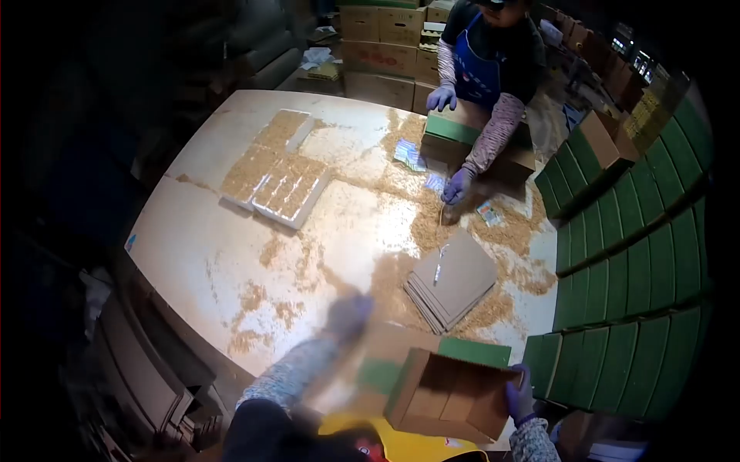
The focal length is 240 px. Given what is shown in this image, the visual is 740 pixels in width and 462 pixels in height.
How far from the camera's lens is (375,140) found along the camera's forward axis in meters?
0.929

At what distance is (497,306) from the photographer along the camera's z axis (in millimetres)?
629

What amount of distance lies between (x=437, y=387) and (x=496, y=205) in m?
0.646

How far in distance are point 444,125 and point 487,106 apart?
0.906ft

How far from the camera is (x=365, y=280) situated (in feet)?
2.257

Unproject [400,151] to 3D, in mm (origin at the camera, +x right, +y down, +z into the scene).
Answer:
(146, -281, 876)

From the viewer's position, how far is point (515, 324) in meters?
0.602

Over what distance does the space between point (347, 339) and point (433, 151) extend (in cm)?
73.9

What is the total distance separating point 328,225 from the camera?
2.575 feet

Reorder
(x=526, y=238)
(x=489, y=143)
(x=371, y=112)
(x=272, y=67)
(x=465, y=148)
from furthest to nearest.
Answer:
1. (x=272, y=67)
2. (x=371, y=112)
3. (x=465, y=148)
4. (x=526, y=238)
5. (x=489, y=143)

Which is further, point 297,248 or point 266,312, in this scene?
point 297,248

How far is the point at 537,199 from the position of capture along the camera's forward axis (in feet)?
2.556

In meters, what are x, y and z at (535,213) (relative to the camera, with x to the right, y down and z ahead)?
(0.683, -0.043, 0.757)

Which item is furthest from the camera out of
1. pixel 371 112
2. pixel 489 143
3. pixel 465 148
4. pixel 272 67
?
pixel 272 67

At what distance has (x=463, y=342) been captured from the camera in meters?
0.592

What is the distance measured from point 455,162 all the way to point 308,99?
79.8cm

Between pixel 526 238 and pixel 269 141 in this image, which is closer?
pixel 526 238

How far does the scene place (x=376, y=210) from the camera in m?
0.792

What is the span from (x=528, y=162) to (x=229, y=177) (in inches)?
43.98

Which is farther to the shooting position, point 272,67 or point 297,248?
point 272,67

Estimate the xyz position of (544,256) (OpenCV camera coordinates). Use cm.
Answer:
(67.8, 12.1, 68.8)

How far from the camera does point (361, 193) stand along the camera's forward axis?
822mm

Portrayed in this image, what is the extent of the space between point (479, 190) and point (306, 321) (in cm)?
74.7
